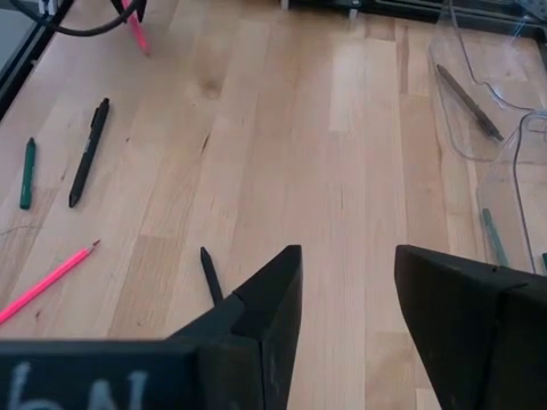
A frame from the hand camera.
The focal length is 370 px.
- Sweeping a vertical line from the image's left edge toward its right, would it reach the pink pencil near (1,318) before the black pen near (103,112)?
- Yes.
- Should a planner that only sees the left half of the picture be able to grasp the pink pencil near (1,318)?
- Yes.
